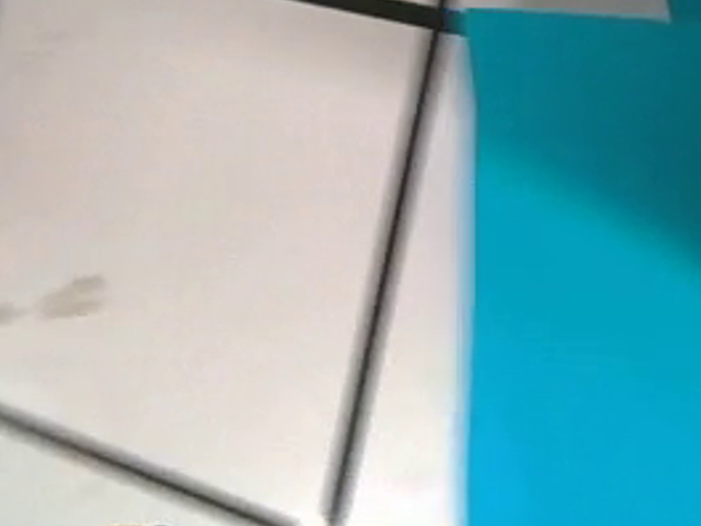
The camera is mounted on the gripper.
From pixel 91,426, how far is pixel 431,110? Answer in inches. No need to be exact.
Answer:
4in.
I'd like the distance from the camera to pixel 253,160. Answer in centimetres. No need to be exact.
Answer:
20cm.
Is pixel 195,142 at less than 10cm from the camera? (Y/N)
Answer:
N.
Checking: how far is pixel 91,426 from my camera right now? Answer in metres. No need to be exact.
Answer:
0.22m.
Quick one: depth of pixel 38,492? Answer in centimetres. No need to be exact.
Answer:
23cm.
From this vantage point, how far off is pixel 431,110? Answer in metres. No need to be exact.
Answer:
0.18m.
